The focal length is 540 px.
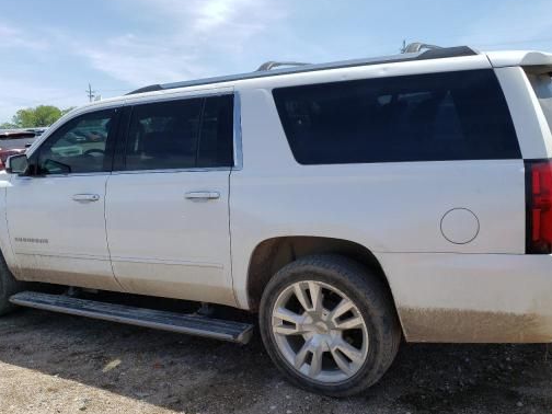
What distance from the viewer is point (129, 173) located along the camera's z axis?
3883mm

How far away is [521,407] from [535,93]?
1.73 m

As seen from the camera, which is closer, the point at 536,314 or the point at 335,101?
the point at 536,314

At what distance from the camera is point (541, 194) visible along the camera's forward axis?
8.59 feet

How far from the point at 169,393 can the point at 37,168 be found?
2263 millimetres

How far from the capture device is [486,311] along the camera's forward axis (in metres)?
2.79

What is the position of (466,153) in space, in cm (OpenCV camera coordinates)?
(97, -27, 279)

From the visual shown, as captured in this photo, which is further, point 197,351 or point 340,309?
point 197,351

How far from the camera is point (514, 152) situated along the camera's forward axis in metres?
2.68

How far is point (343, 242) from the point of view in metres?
3.22

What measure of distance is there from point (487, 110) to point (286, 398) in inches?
78.7

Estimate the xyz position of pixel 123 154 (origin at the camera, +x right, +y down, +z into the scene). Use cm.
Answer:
(-114, -39, 399)

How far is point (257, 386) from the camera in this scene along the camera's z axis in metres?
3.41

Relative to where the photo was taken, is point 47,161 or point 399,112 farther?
point 47,161

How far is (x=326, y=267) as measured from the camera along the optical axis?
123 inches

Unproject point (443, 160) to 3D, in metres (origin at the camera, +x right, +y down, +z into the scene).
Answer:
(0.87, -0.24, 2.83)

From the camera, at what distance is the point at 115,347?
4107mm

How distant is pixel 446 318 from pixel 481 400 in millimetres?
646

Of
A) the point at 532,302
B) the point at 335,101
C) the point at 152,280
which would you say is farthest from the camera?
the point at 152,280

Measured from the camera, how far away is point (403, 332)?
3.08 m

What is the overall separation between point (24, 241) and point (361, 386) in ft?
9.95

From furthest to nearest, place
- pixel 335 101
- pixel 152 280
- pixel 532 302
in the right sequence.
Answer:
1. pixel 152 280
2. pixel 335 101
3. pixel 532 302

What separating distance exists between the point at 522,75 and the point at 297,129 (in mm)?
1249
